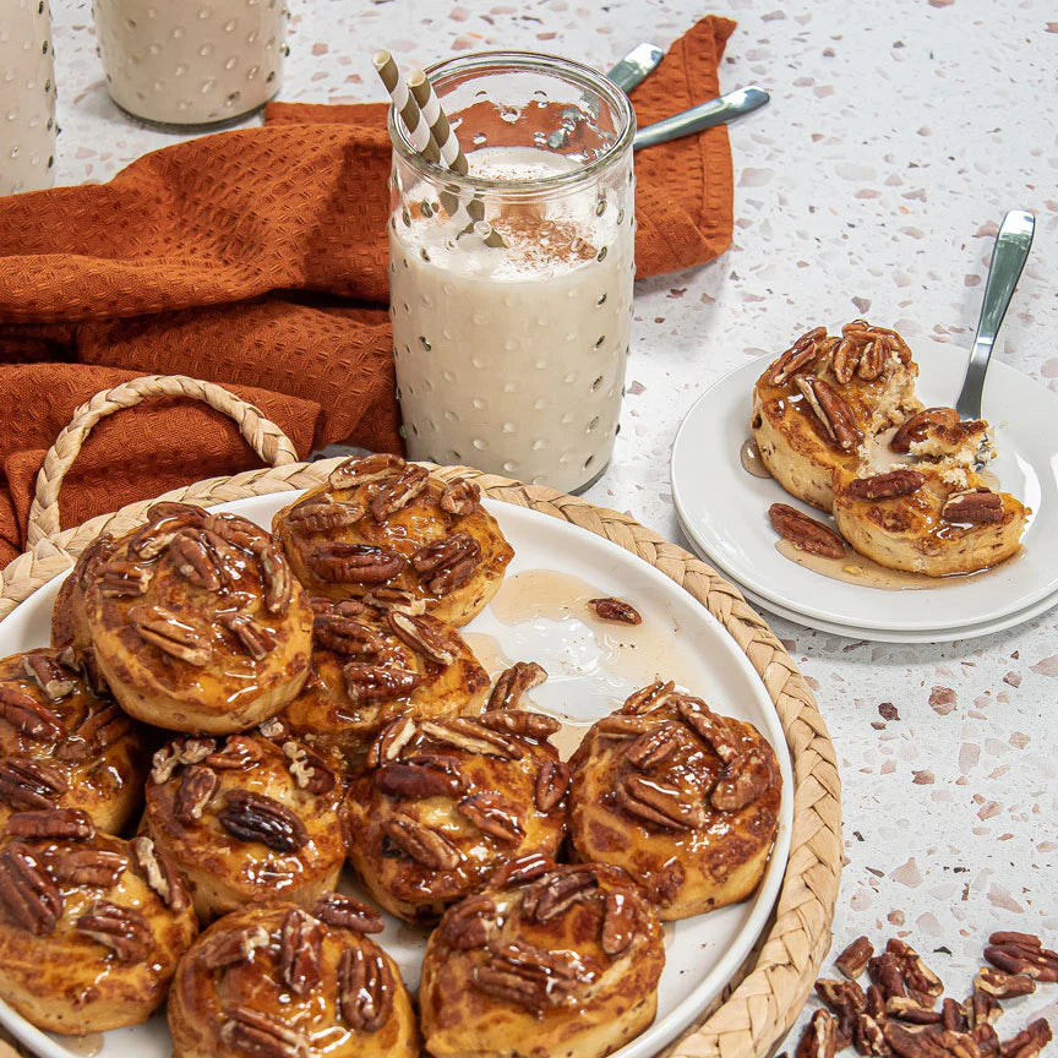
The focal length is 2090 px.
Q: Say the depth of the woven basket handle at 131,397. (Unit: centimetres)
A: 68.3 centimetres
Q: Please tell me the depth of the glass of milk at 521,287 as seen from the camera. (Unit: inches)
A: 25.1 inches
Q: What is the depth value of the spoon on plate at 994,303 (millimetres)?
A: 742 millimetres
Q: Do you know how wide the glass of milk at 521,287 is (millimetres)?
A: 76 millimetres
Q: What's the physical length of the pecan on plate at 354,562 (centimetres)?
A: 2.9 centimetres
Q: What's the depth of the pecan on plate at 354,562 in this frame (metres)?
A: 0.598 metres
